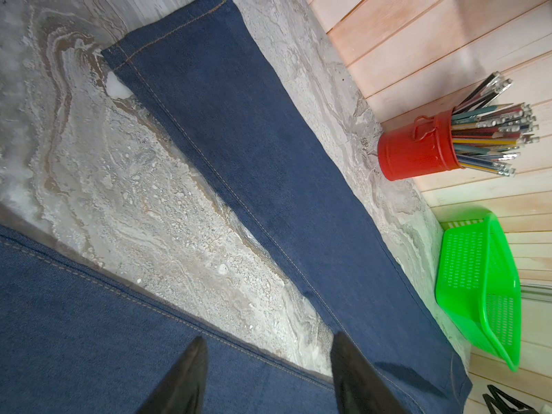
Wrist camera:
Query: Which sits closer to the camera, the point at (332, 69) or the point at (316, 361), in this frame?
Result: The point at (316, 361).
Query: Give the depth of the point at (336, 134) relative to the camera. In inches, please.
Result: 14.9 inches.
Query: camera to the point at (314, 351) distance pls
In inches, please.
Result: 12.1 inches.
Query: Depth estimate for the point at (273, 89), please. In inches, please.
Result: 11.9 inches.
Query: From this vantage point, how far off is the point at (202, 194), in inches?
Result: 9.2 inches.
